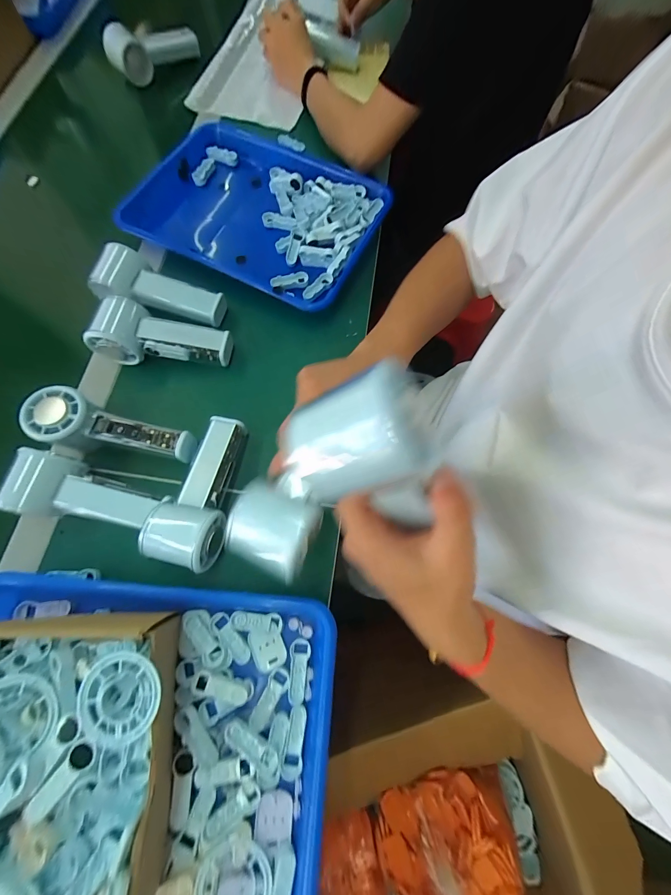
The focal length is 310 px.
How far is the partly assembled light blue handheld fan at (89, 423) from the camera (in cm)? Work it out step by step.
Edges: (18, 414), (196, 439)
True size ≈ 18.9 cm
Size in pixels = √((196 − 18)² + (439 − 414)²) = 180 px
Depth = focal length × true size ÷ size in pixels = 310 × 18.9 ÷ 180 = 32.5 cm
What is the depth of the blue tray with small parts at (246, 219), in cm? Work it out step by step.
Edges: (157, 166), (360, 256)
True size ≈ 31.8 cm
Size in pixels = √((360 − 157)² + (256 − 166)²) = 222 px
Depth = focal length × true size ÷ size in pixels = 310 × 31.8 ÷ 222 = 44.4 cm
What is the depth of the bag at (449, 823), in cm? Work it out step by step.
Edges: (375, 830), (513, 831)
True size ≈ 19.6 cm
Size in pixels = √((513 − 375)² + (831 − 830)²) = 138 px
Depth = focal length × true size ÷ size in pixels = 310 × 19.6 ÷ 138 = 44.0 cm
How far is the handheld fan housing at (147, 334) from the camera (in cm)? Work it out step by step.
Edges: (91, 321), (228, 365)
True size ≈ 17.1 cm
Size in pixels = √((228 − 91)² + (365 − 321)²) = 144 px
Depth = focal length × true size ÷ size in pixels = 310 × 17.1 ÷ 144 = 36.8 cm
